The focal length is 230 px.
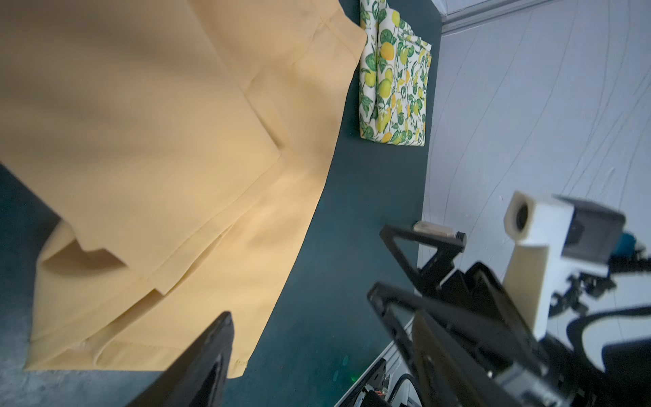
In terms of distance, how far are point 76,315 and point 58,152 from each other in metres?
0.094

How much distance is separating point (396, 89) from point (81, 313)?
0.409m

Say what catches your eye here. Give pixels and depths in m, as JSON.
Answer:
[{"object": "lemon-print skirt", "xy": [394, 80], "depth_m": 0.338}]

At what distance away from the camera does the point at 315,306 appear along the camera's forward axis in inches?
12.63

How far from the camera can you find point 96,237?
0.140 m

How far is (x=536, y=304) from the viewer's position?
0.145 m

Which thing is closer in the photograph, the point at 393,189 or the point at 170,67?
the point at 170,67

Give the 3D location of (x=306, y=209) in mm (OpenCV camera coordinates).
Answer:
(-20, 14, 282)

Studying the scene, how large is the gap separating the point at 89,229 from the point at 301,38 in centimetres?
23.2

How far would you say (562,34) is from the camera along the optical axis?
434 millimetres

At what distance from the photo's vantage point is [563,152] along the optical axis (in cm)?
44.3

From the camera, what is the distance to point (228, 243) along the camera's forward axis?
0.687ft

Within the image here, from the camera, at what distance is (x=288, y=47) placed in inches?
9.07

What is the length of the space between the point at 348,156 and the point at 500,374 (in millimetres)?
263

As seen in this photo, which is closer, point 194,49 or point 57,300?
point 57,300

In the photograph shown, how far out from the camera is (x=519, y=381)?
0.121 m

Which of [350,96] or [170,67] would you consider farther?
[350,96]

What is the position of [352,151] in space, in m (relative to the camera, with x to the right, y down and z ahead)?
(0.045, -0.064, 0.340)
